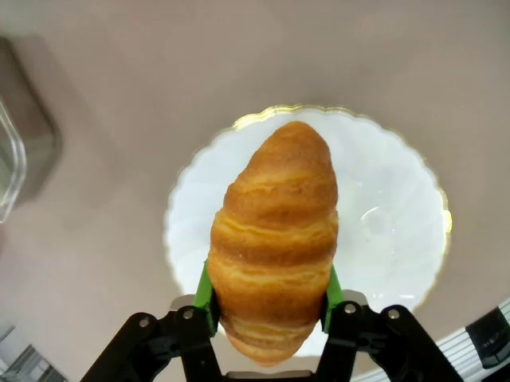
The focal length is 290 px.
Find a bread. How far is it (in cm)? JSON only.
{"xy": [274, 230], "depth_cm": 10.6}
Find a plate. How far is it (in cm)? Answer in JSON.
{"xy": [390, 222], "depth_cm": 18.9}
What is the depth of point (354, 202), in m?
0.189
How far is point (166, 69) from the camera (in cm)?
18.1
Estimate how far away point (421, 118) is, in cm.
16.6
